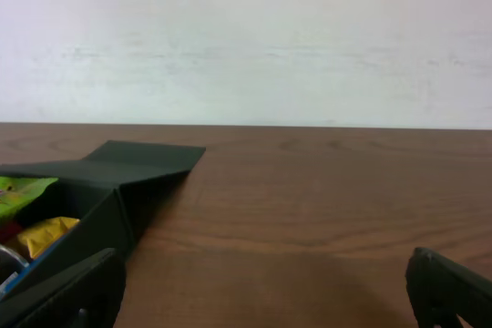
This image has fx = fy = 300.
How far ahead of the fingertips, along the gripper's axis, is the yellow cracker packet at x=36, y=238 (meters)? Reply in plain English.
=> To be level with the yellow cracker packet at x=36, y=238, the gripper must still advance 0.124 meters.
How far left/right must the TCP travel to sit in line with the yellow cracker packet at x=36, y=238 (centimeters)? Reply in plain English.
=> To line the gripper up with the yellow cracker packet at x=36, y=238, it needs to move 18.9 centimeters to the left.
